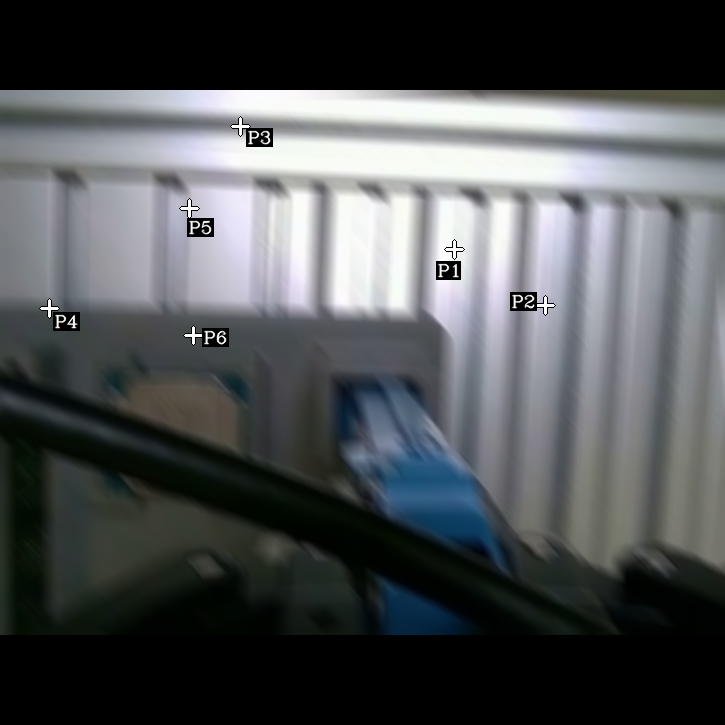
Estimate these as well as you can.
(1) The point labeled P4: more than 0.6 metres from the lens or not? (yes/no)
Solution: No.
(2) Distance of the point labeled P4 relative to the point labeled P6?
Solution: 0.057 metres.
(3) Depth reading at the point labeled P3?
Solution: 0.255 metres.
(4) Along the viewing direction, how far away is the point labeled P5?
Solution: 0.257 metres.
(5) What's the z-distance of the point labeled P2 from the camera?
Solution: 0.266 metres.
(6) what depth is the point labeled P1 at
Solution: 0.262 metres.
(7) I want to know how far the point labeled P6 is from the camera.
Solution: 0.252 metres.
